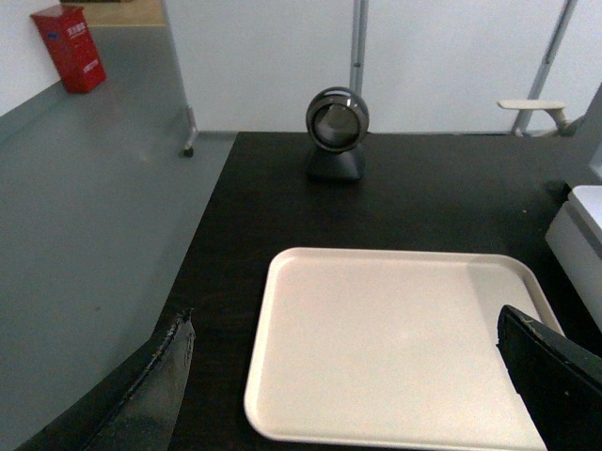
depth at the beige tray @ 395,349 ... 0.38 meters
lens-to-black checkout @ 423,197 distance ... 0.56 meters
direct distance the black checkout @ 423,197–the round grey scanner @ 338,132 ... 0.16 meters
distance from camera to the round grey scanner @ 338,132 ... 0.55 meters
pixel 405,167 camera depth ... 0.62 meters
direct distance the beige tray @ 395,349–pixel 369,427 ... 0.08 meters
